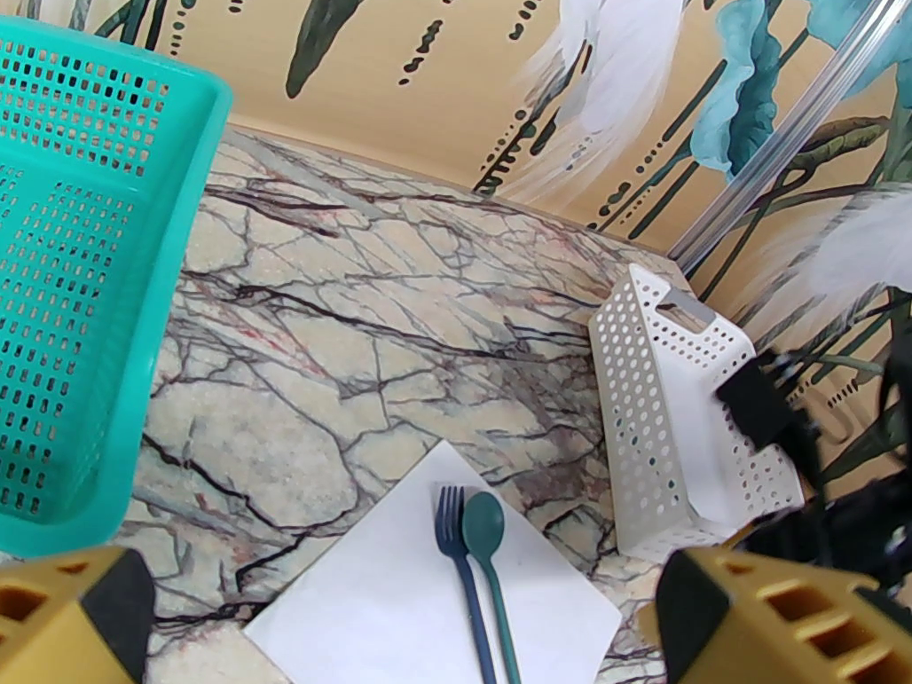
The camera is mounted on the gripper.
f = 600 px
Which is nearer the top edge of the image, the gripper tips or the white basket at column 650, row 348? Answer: The white basket at column 650, row 348
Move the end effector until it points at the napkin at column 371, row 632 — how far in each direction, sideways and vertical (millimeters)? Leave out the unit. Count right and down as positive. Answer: -10, +215
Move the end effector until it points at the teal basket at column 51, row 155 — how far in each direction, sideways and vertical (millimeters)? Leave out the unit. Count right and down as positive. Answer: -254, -5
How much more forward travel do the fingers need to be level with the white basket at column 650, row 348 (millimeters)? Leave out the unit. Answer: 336
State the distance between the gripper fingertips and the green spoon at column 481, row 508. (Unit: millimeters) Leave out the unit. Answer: 288
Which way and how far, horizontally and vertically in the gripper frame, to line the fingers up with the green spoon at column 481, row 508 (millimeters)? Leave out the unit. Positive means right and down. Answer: +60, +202
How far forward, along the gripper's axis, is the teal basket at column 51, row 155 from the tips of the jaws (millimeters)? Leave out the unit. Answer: 341
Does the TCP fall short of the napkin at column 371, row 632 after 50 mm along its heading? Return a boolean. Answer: True
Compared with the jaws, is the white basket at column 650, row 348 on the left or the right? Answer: right
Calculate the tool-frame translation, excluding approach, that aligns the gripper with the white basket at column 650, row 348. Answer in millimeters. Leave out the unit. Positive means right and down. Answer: +228, +174
